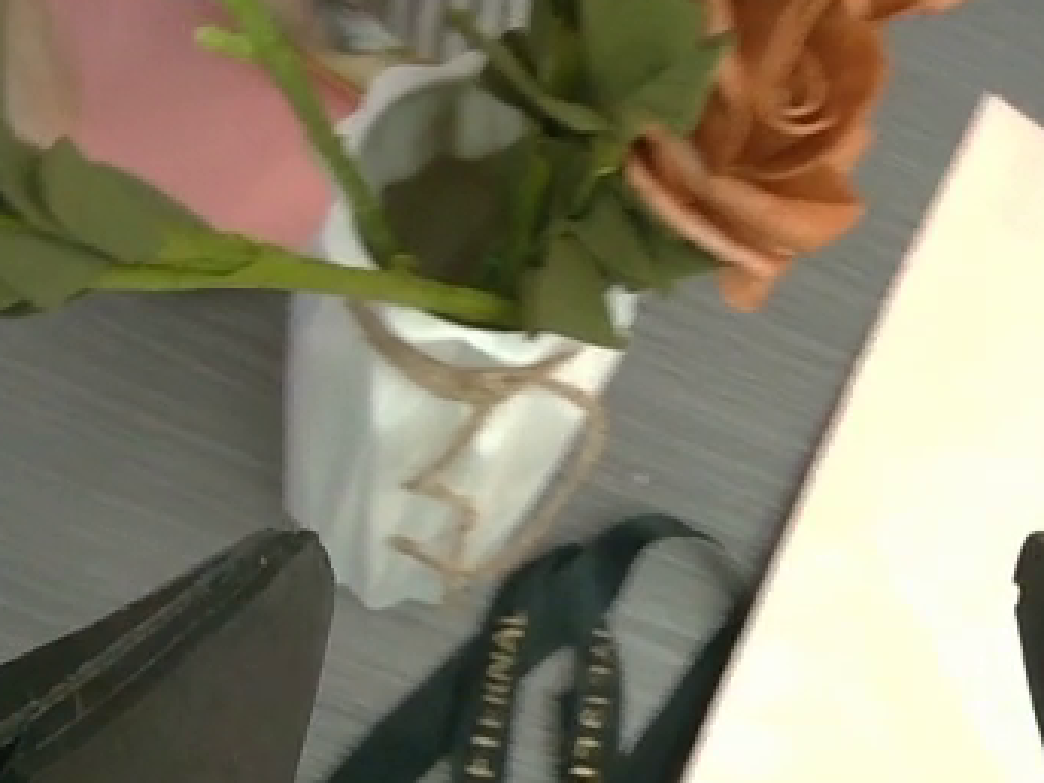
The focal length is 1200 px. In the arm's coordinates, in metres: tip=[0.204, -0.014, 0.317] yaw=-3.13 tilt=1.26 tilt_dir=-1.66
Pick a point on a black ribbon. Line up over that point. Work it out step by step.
Black ribbon: pixel (550, 608)
Going straight down, the gripper lands at: (428, 768)
Gap right in the picture ≈ 0.041 m
Gap up in the picture ≈ 0.058 m
Picture right, in the arm's axes = (cos(yaw), sin(yaw)) = (cos(-3.13), sin(-3.13)) = (-1.000, -0.012)
Picture up, in the arm's axes = (-sin(yaw), cos(yaw)) = (0.012, -1.000)
Move = gap right × picture right + gap up × picture up = 0.041 × (-1.000, -0.012) + 0.058 × (0.012, -1.000) = (-0.040, -0.058) m
Target = tip + move = (0.204, -0.014) + (-0.040, -0.058) = (0.164, -0.072) m
Distance to move = √((-0.040)² + (-0.058)²) = 0.070 m
Lined up already (within 0.02 m)? 0.070 ≥ 0.02, so no
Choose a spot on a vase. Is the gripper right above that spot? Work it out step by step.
Vase: pixel (441, 438)
Going straight down, the gripper lands at: (428, 768)
Gap right in the picture ≈ -0.019 m
Gap up in the picture ≈ 0.054 m
Picture right, in the arm's axes = (cos(yaw), sin(yaw)) = (cos(-3.13), sin(-3.13)) = (-1.000, -0.012)
Picture up, in the arm's axes = (-sin(yaw), cos(yaw)) = (0.012, -1.000)
Move = gap right × picture right + gap up × picture up = -0.019 × (-1.000, -0.012) + 0.054 × (0.012, -1.000) = (0.020, -0.054) m
Target = tip + move = (0.204, -0.014) + (0.020, -0.054) = (0.224, -0.068) m
Distance to move = √(0.020² + (-0.054)²) = 0.058 m
Lined up (within 0.02 m)? 0.058 ≥ 0.02, so no
